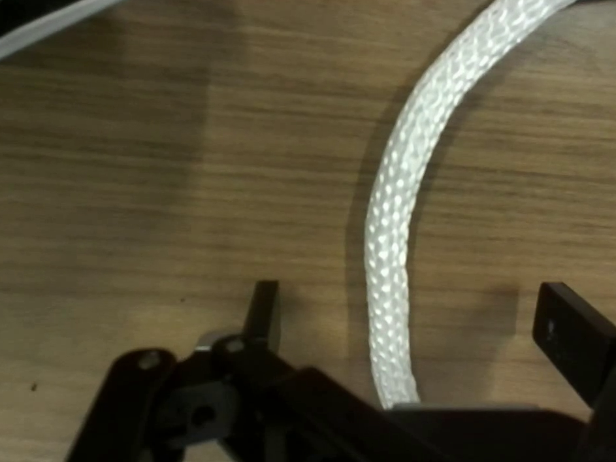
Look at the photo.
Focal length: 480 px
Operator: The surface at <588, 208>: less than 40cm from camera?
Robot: yep
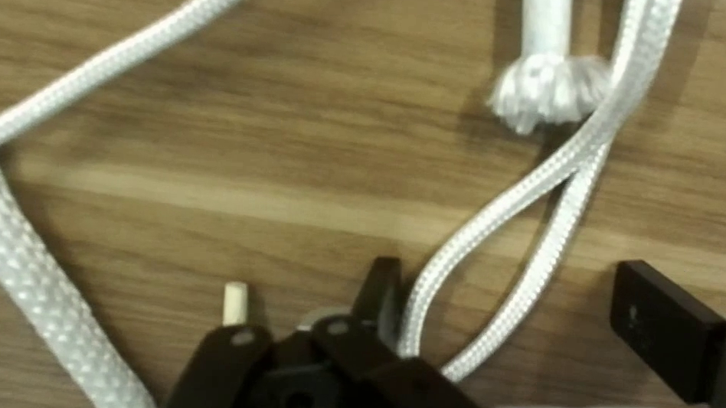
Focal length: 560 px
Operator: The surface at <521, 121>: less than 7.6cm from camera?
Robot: nope
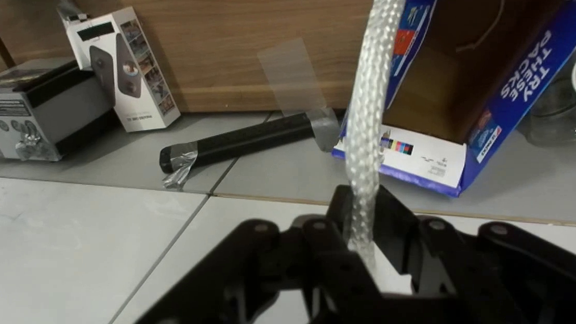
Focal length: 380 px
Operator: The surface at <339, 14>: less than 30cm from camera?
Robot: nope
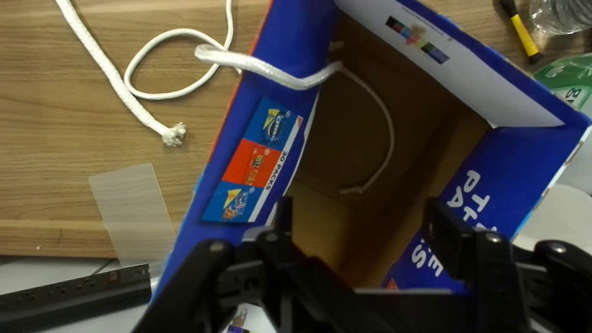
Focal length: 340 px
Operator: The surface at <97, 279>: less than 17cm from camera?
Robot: nope
